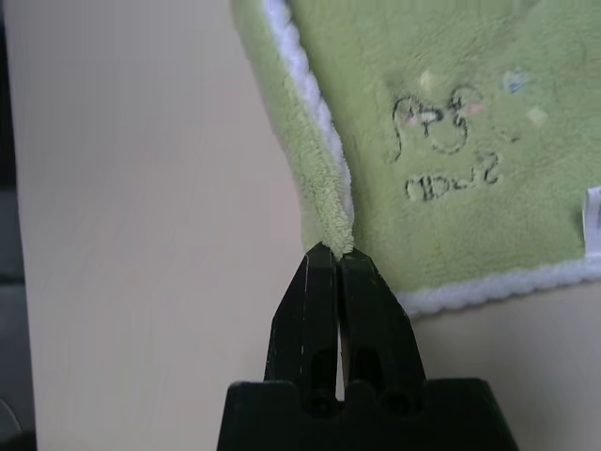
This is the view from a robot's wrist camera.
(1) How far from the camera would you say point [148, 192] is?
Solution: roughly 17.0 centimeters
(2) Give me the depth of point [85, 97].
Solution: roughly 17.7 centimeters
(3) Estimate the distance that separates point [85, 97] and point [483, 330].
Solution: roughly 21.0 centimeters
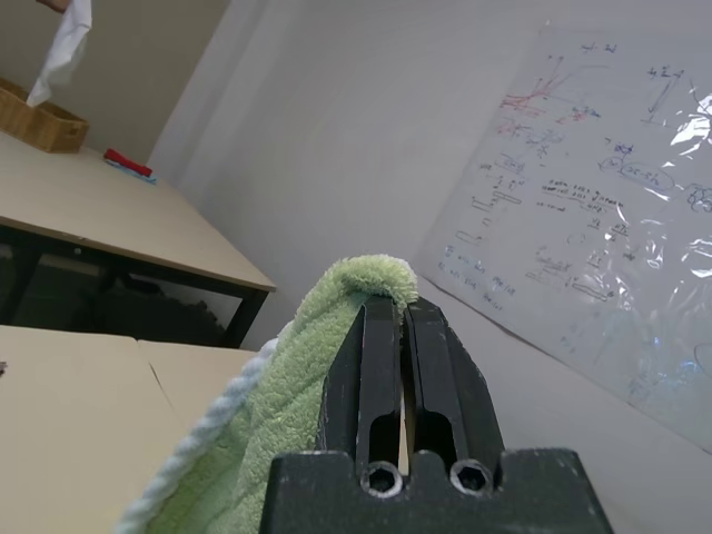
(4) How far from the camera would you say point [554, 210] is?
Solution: roughly 112.5 centimeters
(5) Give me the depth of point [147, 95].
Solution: roughly 211.6 centimeters
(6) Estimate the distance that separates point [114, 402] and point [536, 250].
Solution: roughly 99.7 centimeters
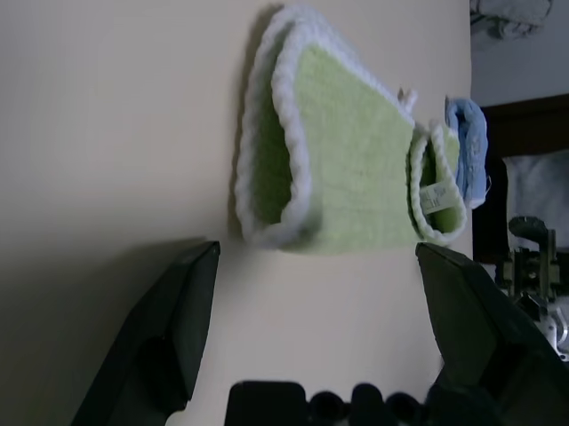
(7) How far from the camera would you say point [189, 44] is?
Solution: roughly 14.1 centimeters
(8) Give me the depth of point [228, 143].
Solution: roughly 15.8 centimeters
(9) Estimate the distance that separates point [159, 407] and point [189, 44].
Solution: roughly 13.0 centimeters
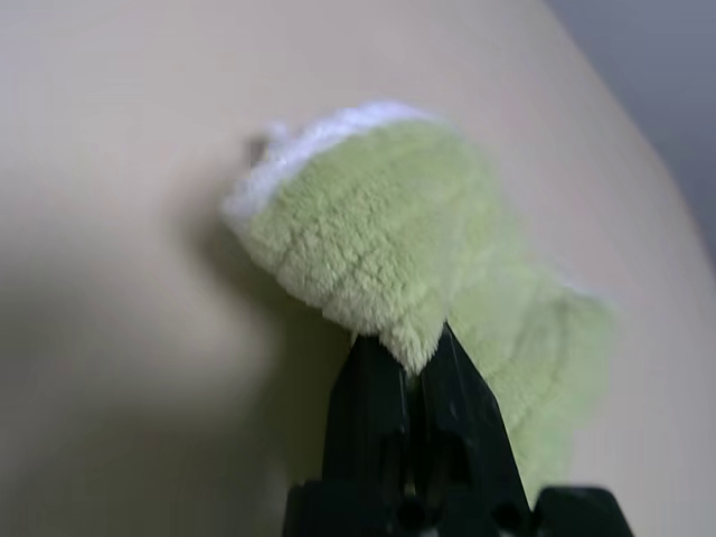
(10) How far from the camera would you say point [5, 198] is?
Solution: roughly 12.0 centimeters
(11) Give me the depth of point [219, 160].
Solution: roughly 17.4 centimeters
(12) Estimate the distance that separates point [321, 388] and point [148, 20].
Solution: roughly 16.3 centimeters
